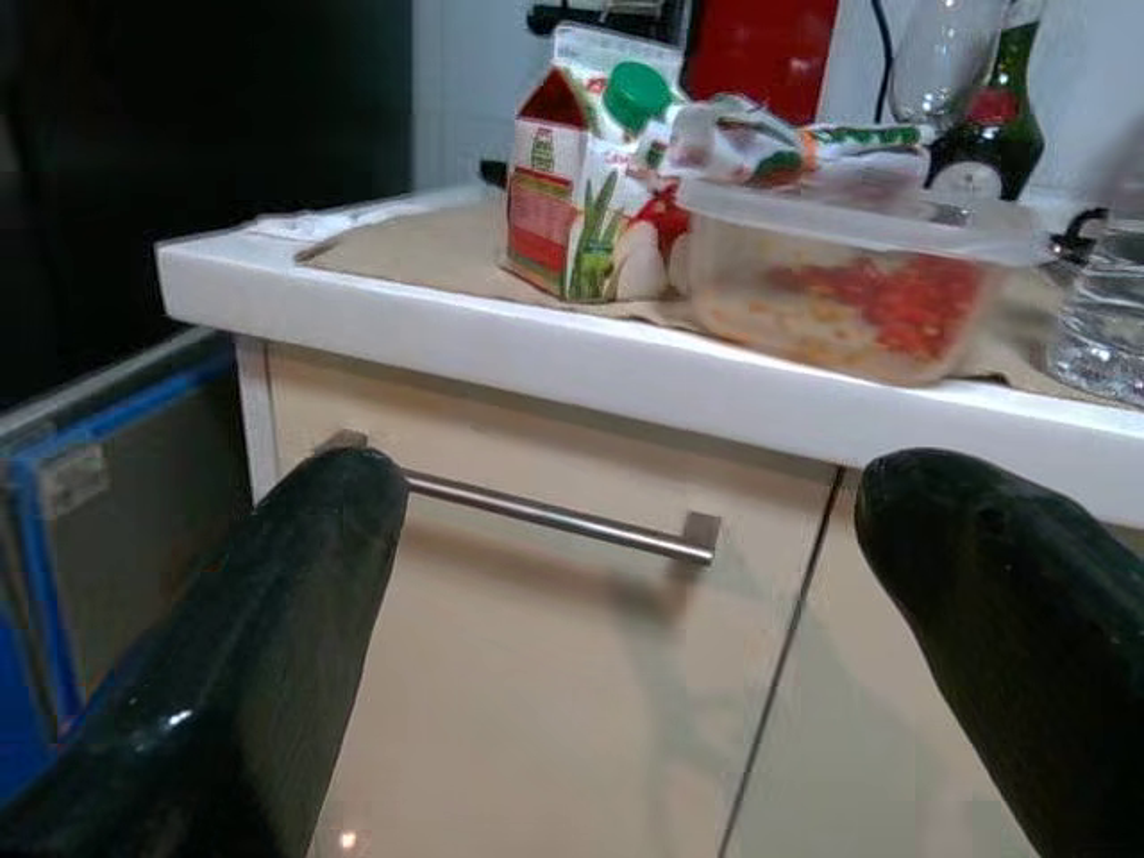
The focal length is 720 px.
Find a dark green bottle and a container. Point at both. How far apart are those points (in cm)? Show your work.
Dark green bottle: pixel (987, 156), depth ≈ 58.7 cm
Container: pixel (864, 285), depth ≈ 25.1 cm
Offset in the image plane ≈ 29.1 cm
Depth offset = 58.7 − 25.1 = 33.6 cm
Total distance = √(offset in the image plane² + depth offset²) = √(29.1² + 33.6²) = 44.4 cm
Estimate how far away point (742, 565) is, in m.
0.33
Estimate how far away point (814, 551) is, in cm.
32.4
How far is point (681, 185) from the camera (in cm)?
25.8
